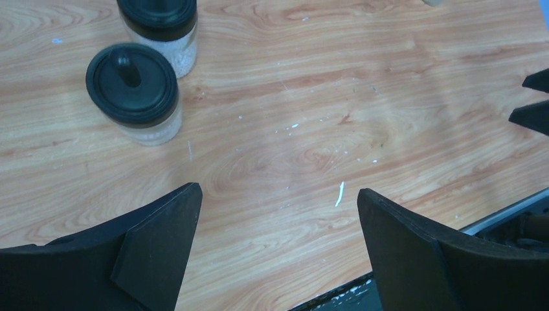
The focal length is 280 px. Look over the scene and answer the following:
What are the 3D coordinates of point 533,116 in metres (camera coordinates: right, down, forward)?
(0.227, -0.038, 0.247)

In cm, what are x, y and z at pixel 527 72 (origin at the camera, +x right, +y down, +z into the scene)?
(46.0, -15.9, 51.3)

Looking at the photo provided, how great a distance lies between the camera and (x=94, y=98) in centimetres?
19.6

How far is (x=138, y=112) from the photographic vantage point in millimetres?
206

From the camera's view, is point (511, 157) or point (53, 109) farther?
point (511, 157)

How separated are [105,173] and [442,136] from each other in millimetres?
462

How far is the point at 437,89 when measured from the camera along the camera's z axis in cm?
44.0

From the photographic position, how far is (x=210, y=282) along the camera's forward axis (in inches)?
12.09

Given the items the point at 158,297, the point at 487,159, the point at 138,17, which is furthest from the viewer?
the point at 487,159

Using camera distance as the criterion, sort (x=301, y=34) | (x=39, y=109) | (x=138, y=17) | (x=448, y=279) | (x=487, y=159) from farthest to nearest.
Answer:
(x=487, y=159) → (x=301, y=34) → (x=39, y=109) → (x=138, y=17) → (x=448, y=279)

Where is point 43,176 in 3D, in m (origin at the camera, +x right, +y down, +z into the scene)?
(-0.232, 0.018, 0.271)

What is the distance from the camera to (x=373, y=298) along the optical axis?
1.198 ft

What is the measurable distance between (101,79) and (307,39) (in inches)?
10.54

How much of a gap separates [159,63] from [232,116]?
13.1cm

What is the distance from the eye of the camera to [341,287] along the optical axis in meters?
0.355

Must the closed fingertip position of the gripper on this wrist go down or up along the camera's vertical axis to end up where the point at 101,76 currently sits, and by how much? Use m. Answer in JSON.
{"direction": "up", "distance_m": 0.077}

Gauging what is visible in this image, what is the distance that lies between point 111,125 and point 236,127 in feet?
0.440

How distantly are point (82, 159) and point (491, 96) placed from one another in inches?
24.05

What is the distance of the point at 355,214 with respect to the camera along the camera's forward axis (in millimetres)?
371

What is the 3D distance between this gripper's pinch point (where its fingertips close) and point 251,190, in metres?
0.187

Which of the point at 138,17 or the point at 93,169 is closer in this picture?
the point at 138,17

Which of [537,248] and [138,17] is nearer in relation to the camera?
[138,17]

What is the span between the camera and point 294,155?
0.354 m

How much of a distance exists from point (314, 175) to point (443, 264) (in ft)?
0.950

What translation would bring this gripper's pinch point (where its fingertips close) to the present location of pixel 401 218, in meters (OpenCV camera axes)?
(0.044, 0.003, -0.051)

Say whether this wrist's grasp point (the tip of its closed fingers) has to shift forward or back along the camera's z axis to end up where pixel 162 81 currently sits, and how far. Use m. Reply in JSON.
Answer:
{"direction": "forward", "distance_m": 0.061}

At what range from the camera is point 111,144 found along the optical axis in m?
0.293
